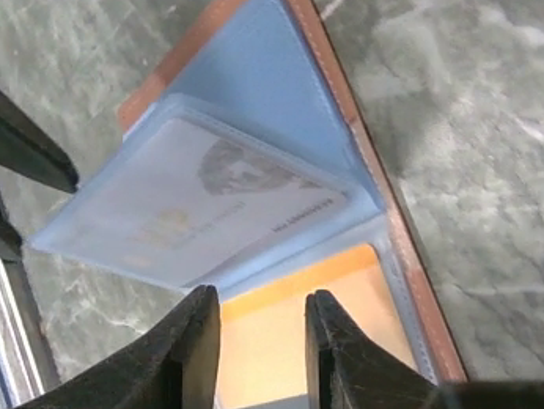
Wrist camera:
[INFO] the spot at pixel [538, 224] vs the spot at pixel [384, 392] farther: The spot at pixel [538, 224]
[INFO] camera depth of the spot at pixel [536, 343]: 14.1 centimetres
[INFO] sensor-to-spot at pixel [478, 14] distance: 14.2 centimetres
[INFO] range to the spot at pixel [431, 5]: 15.1 centimetres
